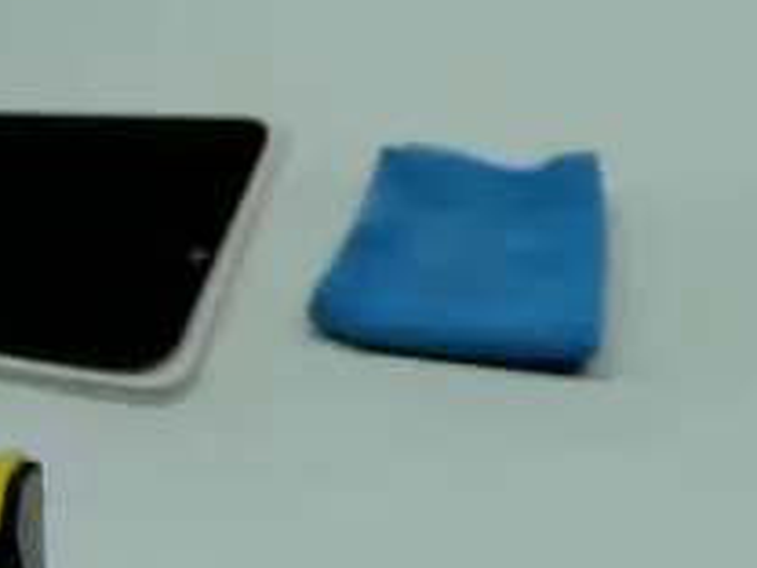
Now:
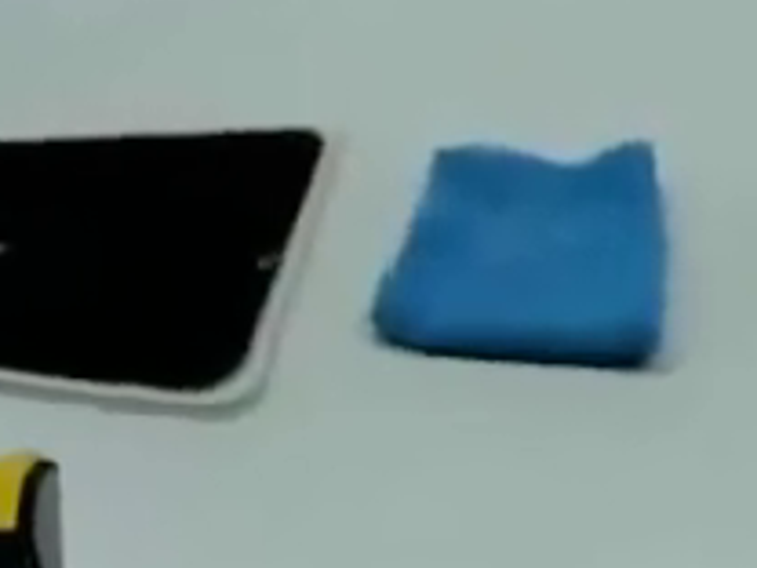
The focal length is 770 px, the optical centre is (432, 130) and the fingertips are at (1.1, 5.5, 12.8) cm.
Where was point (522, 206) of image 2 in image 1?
[467, 207]
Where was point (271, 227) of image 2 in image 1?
[211, 215]
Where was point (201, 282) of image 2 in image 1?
[138, 266]
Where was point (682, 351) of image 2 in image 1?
[624, 358]
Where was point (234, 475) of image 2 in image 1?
[168, 463]
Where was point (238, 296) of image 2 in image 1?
[175, 283]
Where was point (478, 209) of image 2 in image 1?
[422, 208]
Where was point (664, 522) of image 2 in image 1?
[607, 529]
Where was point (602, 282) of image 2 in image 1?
[545, 286]
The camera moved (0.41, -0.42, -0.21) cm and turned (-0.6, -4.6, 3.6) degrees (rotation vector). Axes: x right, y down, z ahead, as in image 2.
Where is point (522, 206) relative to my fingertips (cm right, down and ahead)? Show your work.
Same point in image 1: (467, 207)
Lens distortion: too large to triangulate
Depth ≈ 29.2 cm
Right of the camera = (x - centre x) · depth / focal length = (522 - 432) · 29.2 / 770 = 3.4 cm
Down from the camera = (y - centre y) · depth / focal length = (206 - 130) · 29.2 / 770 = 2.9 cm
From the fingertips = (right, down, depth) - fingertips = (3.4, 2.9, 29.2) - (1.1, 5.5, 12.8) = (2.3, -2.6, 16.4) cm
Between the fingers? no
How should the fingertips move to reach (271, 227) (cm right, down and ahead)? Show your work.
Same point in image 1: (211, 215)
Lens distortion: too large to triangulate
Depth ≈ 30.1 cm
Right of the camera ≈ -6.4 cm
Down from the camera ≈ 3.9 cm
From the fingertips = (right, down, depth) - fingertips = (-6.4, 3.9, 30.1) - (1.1, 5.5, 12.8) = (-7.5, -1.6, 17.3) cm
Between the fingers? no
